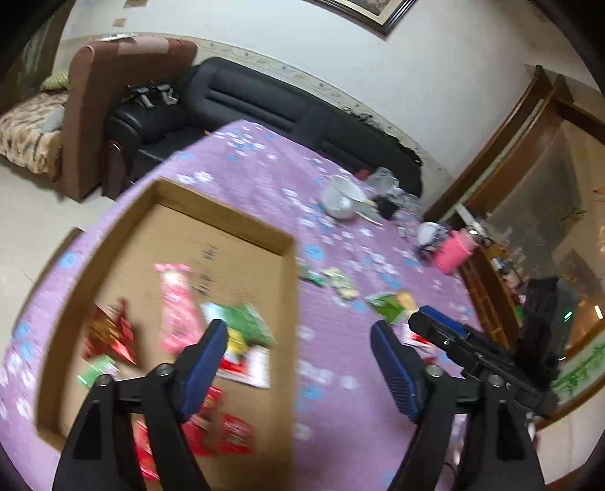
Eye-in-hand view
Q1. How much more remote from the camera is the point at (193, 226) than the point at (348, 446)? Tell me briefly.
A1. I'd say 7.8 cm.

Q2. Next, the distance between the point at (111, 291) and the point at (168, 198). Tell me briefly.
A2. Straight line: 13.9 cm.

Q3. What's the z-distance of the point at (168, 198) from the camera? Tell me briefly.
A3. Approximately 25.5 cm.

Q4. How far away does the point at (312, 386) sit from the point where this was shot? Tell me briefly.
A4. 22.7 cm from the camera.

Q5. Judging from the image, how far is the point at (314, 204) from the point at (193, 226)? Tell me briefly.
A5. 27.1 cm or so.

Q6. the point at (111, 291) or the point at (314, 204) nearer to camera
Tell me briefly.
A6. Pretty sure it's the point at (111, 291).

